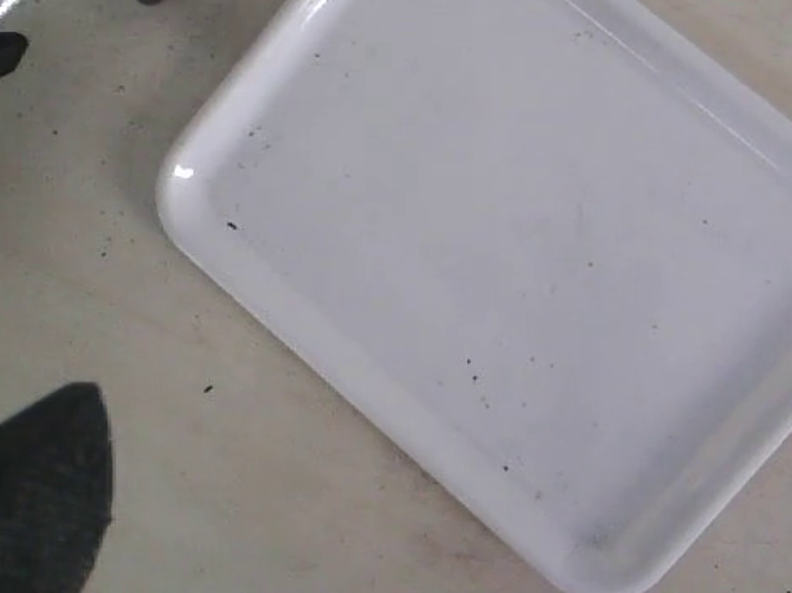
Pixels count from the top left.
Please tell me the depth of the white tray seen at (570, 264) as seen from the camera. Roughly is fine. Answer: 33 cm
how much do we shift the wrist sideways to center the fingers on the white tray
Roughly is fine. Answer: right: 4 cm
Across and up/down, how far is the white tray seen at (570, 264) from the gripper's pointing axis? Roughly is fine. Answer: right: 4 cm, down: 6 cm
